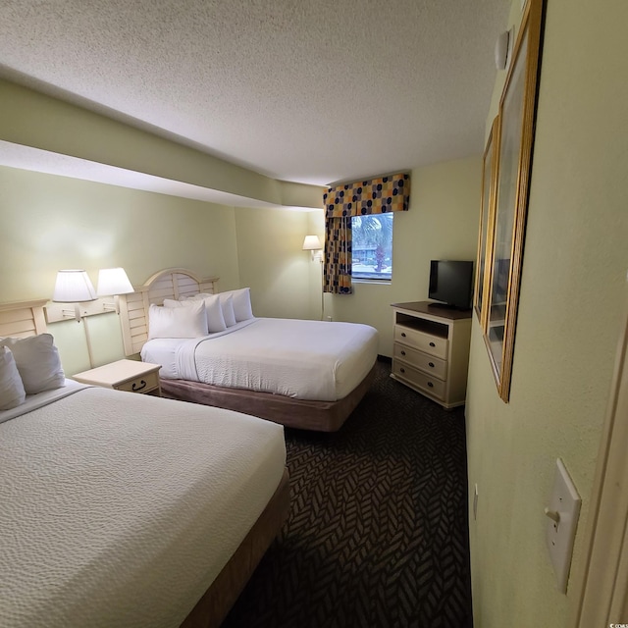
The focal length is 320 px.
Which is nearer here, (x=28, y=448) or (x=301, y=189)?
(x=28, y=448)

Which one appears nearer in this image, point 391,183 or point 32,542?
point 32,542

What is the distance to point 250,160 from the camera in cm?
319

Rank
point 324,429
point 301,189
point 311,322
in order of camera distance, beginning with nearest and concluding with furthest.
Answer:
1. point 324,429
2. point 311,322
3. point 301,189

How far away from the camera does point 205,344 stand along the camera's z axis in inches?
112

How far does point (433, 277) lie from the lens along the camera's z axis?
349cm

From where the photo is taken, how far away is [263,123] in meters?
2.29

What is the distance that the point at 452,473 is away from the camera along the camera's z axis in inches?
84.3

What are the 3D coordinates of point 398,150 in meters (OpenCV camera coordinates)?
(0.80, -1.54, 2.98)

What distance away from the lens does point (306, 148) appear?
2.86 meters

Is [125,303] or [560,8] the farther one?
[125,303]

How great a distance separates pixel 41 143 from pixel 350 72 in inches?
71.1

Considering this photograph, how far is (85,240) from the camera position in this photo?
8.66 feet

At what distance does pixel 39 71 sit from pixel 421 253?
3.43 meters

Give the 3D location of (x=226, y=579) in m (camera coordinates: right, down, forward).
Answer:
(-0.32, 0.98, 1.17)

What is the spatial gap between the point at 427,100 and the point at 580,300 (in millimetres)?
2117

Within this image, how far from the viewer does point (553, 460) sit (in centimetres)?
46

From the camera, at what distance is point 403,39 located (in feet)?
4.73

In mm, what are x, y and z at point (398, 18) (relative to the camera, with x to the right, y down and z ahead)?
(351, -1224, 1309)

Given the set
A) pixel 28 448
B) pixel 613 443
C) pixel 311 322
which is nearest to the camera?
pixel 613 443

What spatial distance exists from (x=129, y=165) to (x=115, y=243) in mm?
855

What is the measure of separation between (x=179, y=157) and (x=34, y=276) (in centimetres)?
144

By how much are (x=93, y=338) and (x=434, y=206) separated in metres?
3.63
